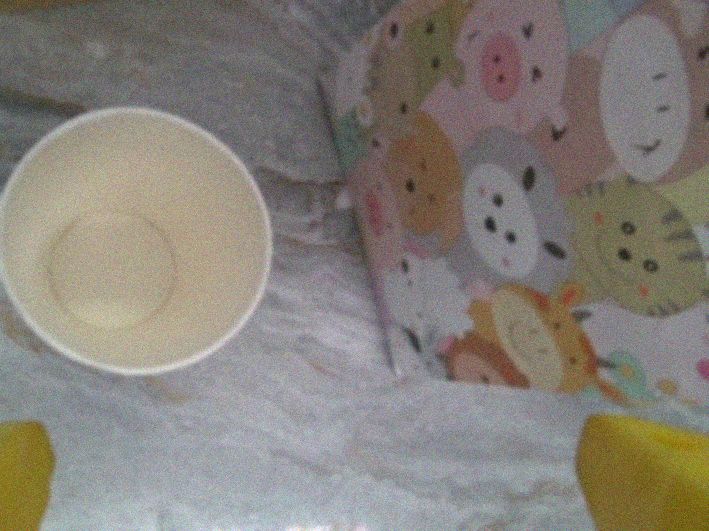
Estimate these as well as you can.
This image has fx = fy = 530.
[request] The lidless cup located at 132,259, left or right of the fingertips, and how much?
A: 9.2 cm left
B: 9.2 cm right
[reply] A
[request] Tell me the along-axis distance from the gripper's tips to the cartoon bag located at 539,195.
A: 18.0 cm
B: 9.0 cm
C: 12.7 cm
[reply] C
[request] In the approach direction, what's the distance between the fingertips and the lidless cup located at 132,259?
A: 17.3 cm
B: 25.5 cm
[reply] A
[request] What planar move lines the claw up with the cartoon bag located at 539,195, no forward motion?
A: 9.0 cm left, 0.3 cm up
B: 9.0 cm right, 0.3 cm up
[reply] B
